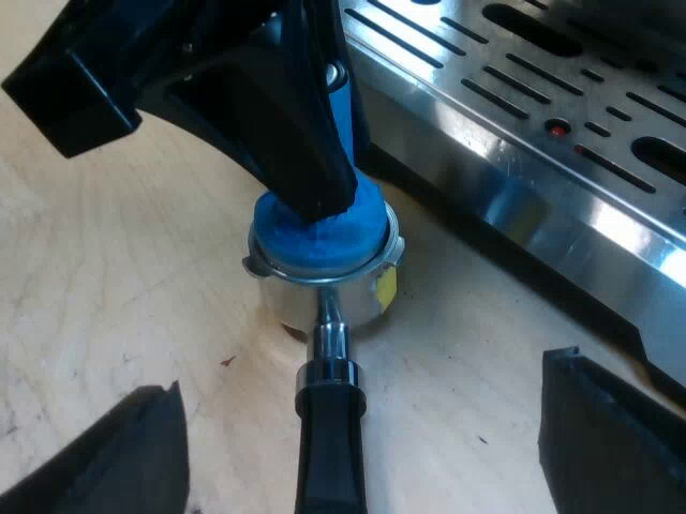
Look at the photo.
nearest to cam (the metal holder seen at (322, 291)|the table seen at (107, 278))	The metal holder
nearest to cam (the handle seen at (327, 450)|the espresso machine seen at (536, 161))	The handle
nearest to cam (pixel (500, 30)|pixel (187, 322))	Pixel (187, 322)
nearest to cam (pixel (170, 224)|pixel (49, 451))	Pixel (49, 451)
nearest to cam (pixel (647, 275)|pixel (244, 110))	Pixel (244, 110)
